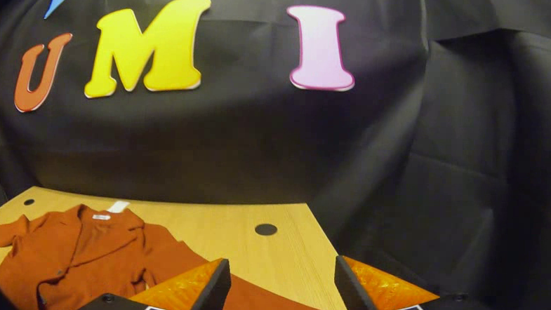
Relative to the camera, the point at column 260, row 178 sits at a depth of 0.624 m.
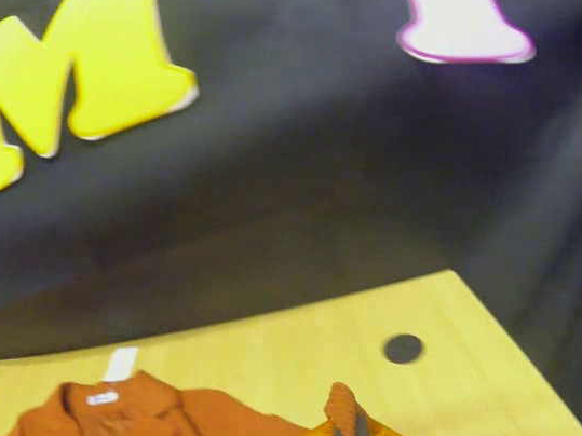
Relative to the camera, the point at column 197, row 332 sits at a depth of 0.532 m.
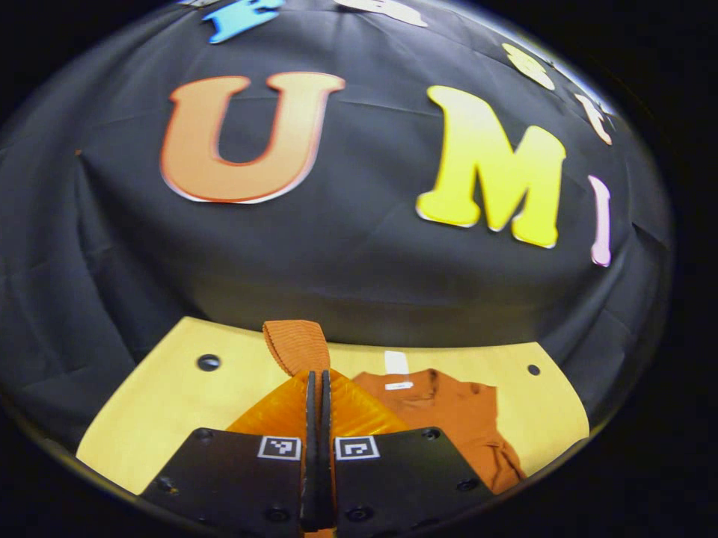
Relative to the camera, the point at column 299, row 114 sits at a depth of 0.287 m.
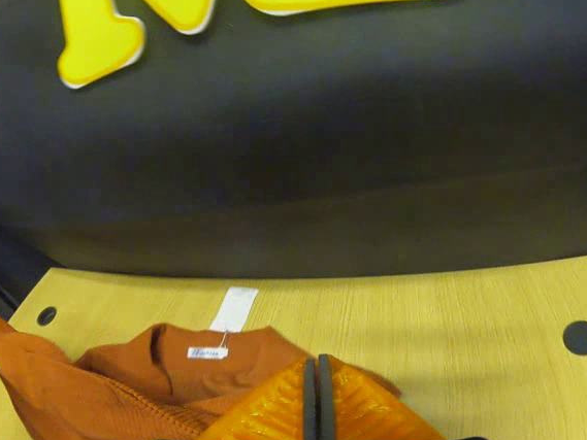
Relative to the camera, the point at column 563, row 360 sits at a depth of 0.239 m.
